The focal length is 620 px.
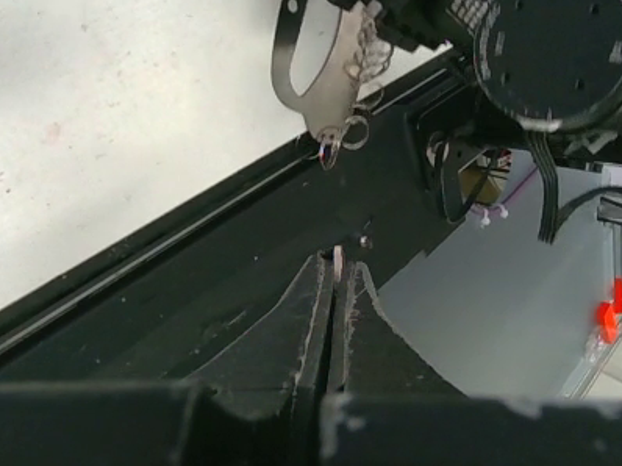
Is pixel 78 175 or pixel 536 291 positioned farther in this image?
pixel 536 291

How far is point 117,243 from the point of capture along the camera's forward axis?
33.9 cm

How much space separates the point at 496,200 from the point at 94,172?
409 mm

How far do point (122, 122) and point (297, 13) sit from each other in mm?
135

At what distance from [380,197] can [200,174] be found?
166mm

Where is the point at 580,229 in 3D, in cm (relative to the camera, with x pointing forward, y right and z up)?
(77.5, 35.1, 0.5)

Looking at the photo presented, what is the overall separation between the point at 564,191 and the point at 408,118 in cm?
32.2

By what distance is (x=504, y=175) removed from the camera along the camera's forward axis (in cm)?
60.0

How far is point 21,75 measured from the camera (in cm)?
28.5

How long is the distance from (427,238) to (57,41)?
342mm

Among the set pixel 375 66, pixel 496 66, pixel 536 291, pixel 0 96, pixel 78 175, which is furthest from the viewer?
pixel 536 291

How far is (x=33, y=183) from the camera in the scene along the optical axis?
301 millimetres

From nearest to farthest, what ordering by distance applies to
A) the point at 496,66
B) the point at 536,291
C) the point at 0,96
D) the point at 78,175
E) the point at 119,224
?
the point at 496,66 < the point at 0,96 < the point at 78,175 < the point at 119,224 < the point at 536,291

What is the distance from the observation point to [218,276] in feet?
1.28

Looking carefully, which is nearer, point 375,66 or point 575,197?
point 375,66

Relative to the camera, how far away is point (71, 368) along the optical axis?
1.102 feet

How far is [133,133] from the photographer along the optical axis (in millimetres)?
329

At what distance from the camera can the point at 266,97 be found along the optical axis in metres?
0.38

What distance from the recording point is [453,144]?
1.701ft

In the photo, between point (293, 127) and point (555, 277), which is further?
point (555, 277)

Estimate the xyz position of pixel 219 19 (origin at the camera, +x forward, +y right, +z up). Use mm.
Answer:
(347, -52, 121)

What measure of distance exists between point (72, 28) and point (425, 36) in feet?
0.60

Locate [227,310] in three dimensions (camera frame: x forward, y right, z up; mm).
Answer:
(399, -52, -49)
